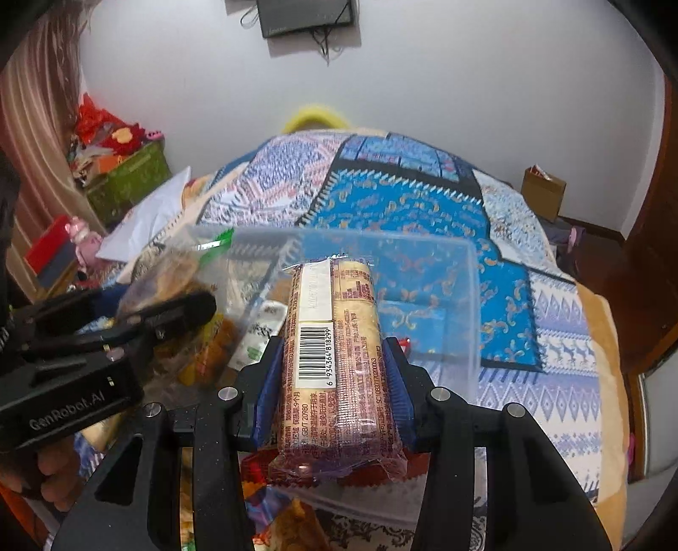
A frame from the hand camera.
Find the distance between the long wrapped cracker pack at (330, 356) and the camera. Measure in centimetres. 10.0 cm
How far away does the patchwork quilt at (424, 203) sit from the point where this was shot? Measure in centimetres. 31.3 cm
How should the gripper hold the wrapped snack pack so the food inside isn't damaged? Gently by its sides, without squeezing hard
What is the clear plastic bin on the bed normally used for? Storing and carrying things
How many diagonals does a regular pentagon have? A regular pentagon has five diagonals.
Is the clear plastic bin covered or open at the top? The bin is open at the top, with no lid on it.
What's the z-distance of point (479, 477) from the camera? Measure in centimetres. 11.2 cm
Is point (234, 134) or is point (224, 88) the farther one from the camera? point (234, 134)
